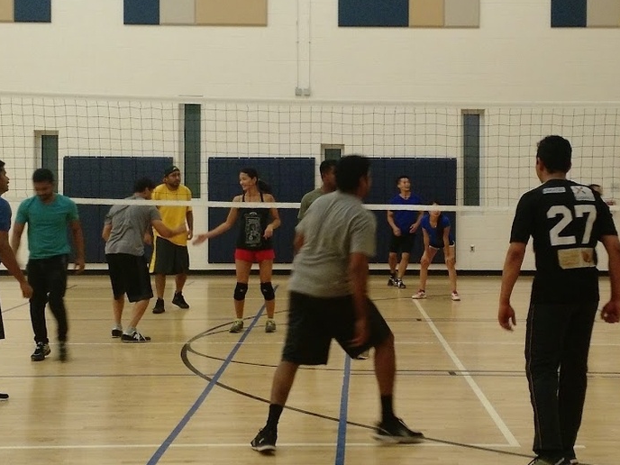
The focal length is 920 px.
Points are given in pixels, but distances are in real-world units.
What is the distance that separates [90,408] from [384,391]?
2.30m

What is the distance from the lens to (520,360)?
28.1 feet

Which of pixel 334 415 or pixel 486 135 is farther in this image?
pixel 486 135

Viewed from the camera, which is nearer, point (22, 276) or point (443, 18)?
point (22, 276)

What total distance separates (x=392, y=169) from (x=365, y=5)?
10.2 ft

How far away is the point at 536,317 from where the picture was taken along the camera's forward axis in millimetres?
4711

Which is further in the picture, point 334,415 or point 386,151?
point 386,151

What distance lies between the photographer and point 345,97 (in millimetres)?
17131

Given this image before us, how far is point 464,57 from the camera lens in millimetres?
17000

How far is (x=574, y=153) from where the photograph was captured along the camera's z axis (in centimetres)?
1576

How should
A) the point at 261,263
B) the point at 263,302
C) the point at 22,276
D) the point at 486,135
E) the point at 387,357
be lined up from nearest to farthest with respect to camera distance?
the point at 387,357
the point at 22,276
the point at 261,263
the point at 263,302
the point at 486,135

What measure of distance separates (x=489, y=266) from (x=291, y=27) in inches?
231

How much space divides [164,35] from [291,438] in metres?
12.8

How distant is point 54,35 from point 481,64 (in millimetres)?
7973

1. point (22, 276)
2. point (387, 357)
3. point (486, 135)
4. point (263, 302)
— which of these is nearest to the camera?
point (387, 357)

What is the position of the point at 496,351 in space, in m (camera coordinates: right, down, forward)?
(1.86, 1.19, 9.10)

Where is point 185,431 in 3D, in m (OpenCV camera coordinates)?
(-0.79, 1.27, 5.98)

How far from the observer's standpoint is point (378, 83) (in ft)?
56.1

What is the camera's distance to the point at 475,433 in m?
5.83

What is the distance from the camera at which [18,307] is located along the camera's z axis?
1315 centimetres

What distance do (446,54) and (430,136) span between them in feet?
5.25

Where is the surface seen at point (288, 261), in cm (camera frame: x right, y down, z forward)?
(-40, 56, 1762)

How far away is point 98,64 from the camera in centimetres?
1729
